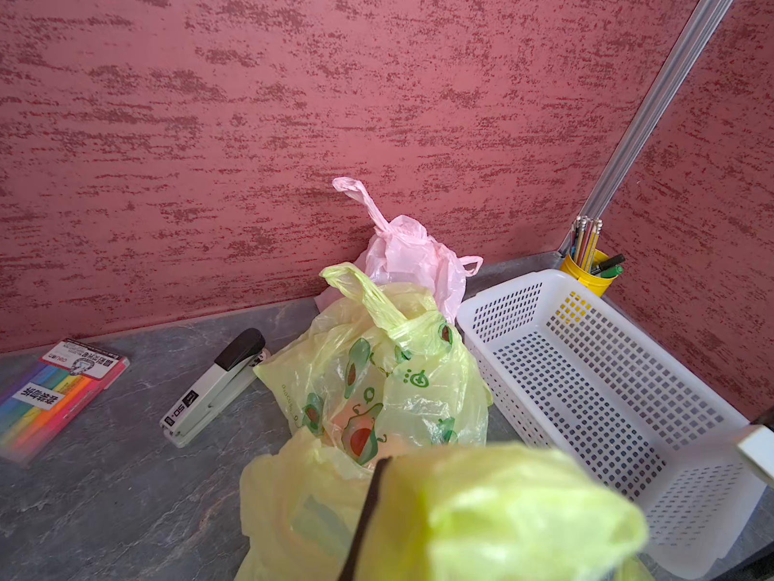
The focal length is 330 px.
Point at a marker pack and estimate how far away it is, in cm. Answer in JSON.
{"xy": [43, 392], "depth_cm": 39.2}
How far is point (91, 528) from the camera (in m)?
0.326
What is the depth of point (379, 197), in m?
0.536
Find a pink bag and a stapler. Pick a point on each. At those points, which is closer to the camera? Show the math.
Pink bag: at (410, 252), depth ≈ 44.7 cm
Stapler: at (214, 387), depth ≈ 40.5 cm
Compare the depths: 40.5 < 44.7
Closer: stapler
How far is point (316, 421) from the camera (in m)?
0.356
